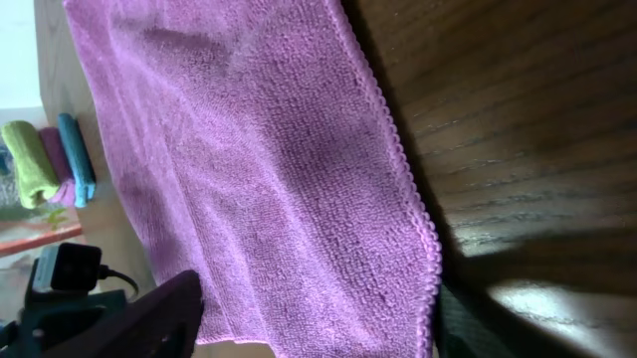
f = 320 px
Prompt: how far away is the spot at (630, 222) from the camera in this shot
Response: Roughly 6.1 centimeters

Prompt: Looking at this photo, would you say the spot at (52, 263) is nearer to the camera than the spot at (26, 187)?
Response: Yes

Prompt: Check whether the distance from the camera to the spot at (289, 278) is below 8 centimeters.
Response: No

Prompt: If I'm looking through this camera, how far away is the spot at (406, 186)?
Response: Roughly 9.2 centimeters

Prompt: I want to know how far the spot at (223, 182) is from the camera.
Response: Roughly 16.9 centimeters

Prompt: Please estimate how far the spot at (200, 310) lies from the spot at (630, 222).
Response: Roughly 10.6 centimeters

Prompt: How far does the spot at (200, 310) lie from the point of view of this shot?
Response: Roughly 9.7 centimeters

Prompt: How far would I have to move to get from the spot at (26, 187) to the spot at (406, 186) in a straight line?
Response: Roughly 61.5 centimeters

